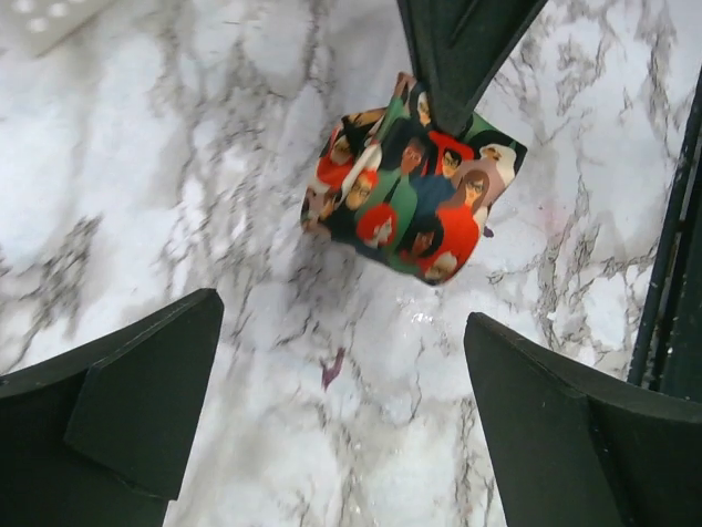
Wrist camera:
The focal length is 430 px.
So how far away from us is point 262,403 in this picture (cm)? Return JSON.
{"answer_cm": 26.3}
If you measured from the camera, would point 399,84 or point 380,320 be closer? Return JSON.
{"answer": "point 399,84"}
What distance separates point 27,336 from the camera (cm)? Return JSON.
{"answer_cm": 24.4}
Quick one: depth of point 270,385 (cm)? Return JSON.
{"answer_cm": 26.6}
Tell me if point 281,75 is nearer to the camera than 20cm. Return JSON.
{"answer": false}
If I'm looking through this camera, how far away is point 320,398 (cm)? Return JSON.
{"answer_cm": 27.0}
